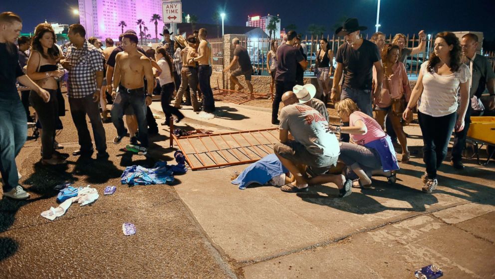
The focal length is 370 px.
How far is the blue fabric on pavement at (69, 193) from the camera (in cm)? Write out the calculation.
Opposite edges: (56, 198), (78, 188)
Physical span ≈ 30.6 cm
Span in pixels = √((78 - 56)² + (198 - 188)²) = 24 px
Depth = focal length · physical span / span in pixels = 370 · 30.6 / 24 = 471.8 cm
